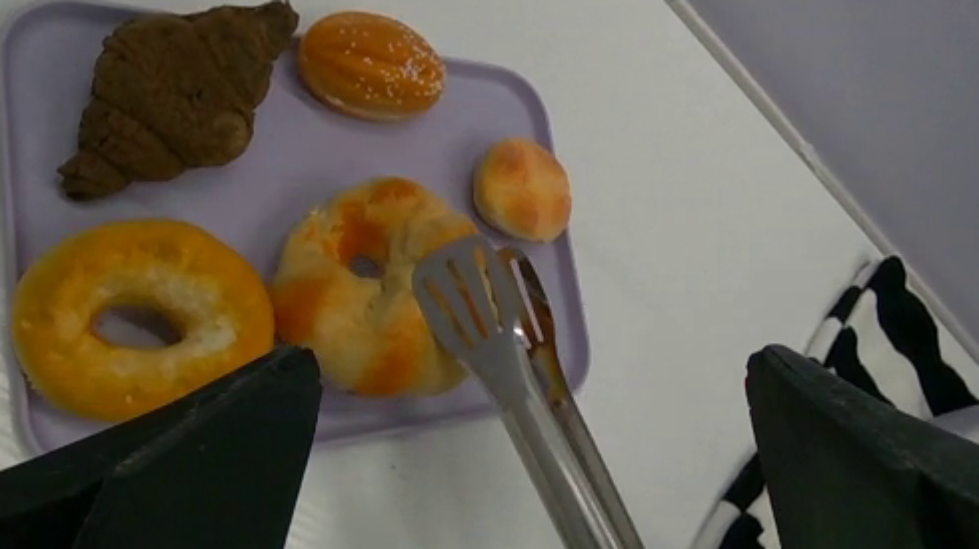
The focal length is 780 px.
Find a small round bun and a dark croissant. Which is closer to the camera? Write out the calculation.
Small round bun: pixel (522, 188), depth ≈ 46.2 cm
Dark croissant: pixel (166, 92), depth ≈ 33.3 cm
Compare the depths: 33.3 < 46.2
Answer: dark croissant
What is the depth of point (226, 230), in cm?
37.8
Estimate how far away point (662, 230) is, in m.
0.59
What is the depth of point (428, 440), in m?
0.42
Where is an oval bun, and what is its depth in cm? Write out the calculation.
Pixel: (372, 62)
Endpoints: (298, 66), (444, 66)
Size in pixels = 444 − 298 = 146 px
Real size ≈ 7.8 cm
Distance from the camera = focal length × real size ÷ size in pixels = 780 × 7.8 ÷ 146 = 41.7 cm
